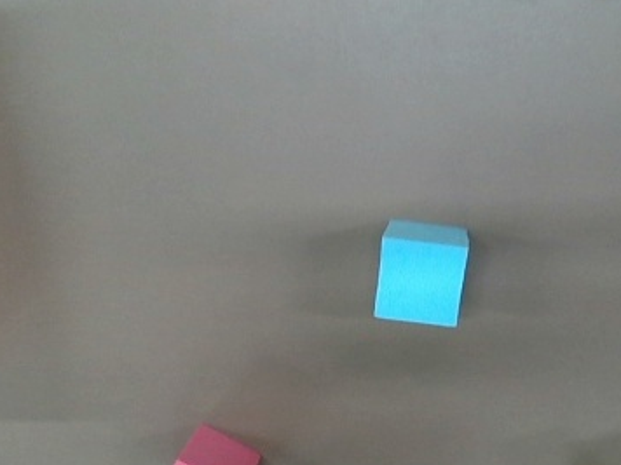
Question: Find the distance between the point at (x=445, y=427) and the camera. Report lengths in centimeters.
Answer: 54.9 centimeters

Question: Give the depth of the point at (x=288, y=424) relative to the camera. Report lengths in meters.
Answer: 0.572 meters

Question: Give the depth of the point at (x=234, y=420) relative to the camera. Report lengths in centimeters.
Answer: 58.0 centimeters

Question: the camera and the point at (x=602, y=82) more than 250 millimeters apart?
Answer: yes

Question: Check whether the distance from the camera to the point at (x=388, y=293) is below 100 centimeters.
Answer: yes

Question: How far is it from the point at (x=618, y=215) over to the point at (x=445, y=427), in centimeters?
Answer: 22.2 centimeters

